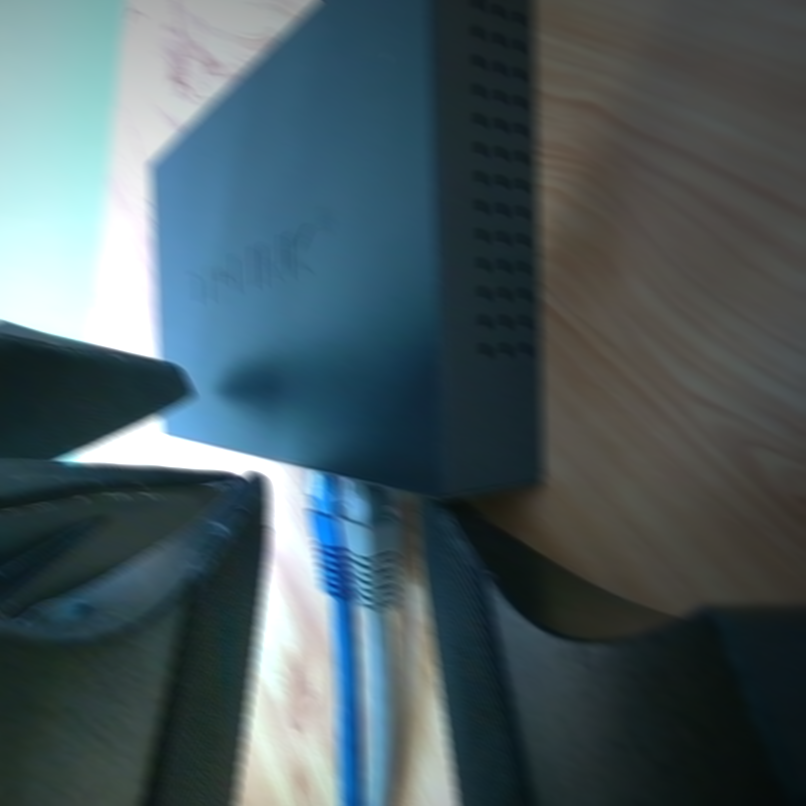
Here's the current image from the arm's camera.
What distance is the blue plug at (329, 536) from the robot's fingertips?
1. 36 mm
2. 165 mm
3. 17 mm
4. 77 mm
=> 3
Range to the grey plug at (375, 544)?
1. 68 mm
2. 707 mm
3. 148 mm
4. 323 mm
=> 3
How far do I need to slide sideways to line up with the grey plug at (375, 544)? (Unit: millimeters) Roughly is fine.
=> right by 7 mm
